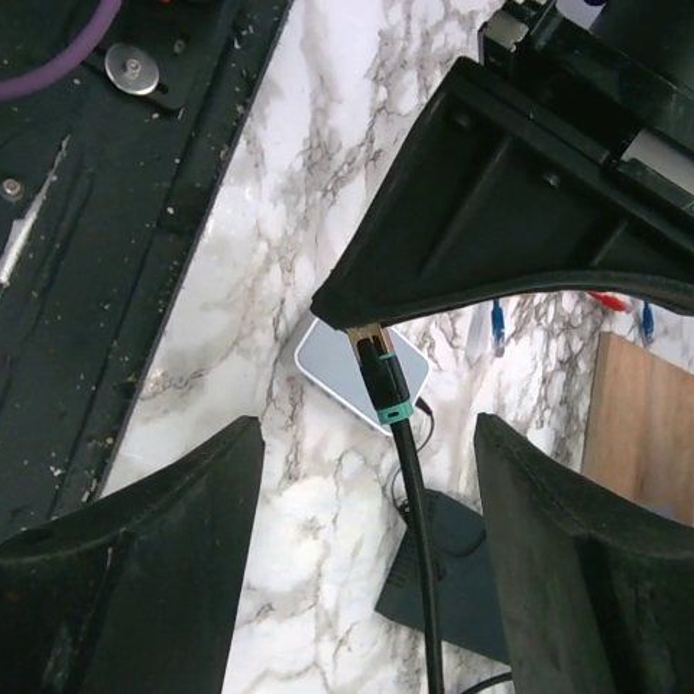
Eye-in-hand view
Q: How far should the end effector advance along its axis to be level with the marble at (x=356, y=68)? Roughly is fine. Tell me briefly.
A: 15 in more.
Q: right shift needed to reach the marble at (x=356, y=68)?
A: no
